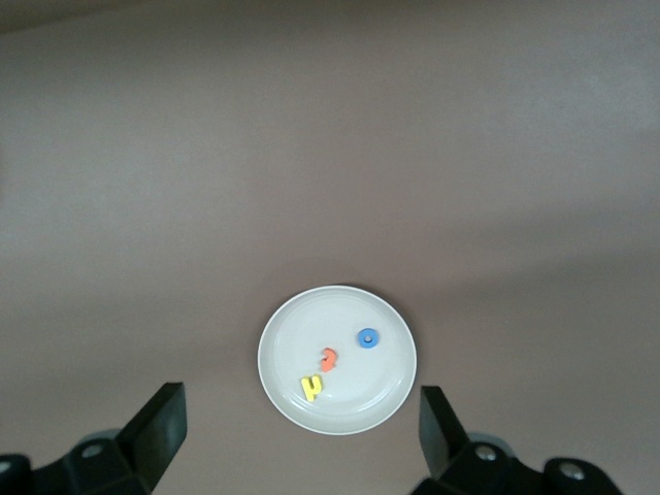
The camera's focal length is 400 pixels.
> Estimate the camera's range to the beige plate @ (295,336). Report lengths in mm. Reply in plain English.
In this image, the depth of the beige plate @ (295,336) is roughly 515 mm.
> What is the distance between the camera and the surface at (593,109) (mm)? Reply in plain English.
The surface at (593,109) sits 457 mm from the camera.
> Check: the surface at (400,430) nearer than 840 mm to camera?
Yes.
